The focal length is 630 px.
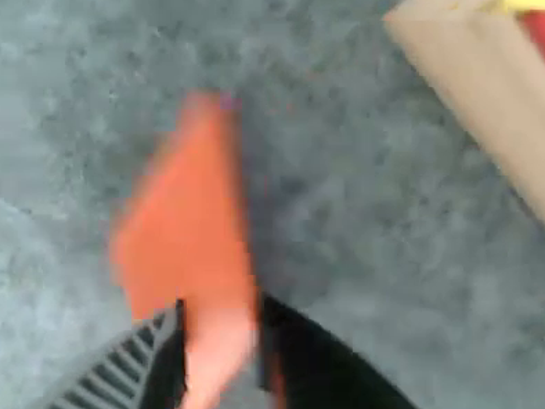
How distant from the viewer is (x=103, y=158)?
125 millimetres

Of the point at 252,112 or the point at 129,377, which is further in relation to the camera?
the point at 252,112

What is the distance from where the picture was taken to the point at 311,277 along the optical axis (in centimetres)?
13.0

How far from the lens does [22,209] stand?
0.128m

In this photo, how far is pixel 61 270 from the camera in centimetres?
13.0

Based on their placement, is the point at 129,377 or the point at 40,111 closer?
the point at 129,377

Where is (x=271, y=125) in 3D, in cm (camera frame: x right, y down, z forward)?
(0.0, -1.5, 12.2)

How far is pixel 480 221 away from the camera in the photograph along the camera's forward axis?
0.126 meters

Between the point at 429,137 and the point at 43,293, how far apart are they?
0.085 m

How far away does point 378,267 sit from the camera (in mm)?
129

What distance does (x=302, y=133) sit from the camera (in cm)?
12.2

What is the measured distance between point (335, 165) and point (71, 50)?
56 millimetres

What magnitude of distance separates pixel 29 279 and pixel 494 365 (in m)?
0.099

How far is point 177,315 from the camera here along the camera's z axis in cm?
11.6

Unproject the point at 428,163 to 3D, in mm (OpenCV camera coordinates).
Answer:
(30, -8, 123)

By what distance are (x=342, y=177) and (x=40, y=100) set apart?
0.061 meters

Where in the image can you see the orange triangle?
(188,235)
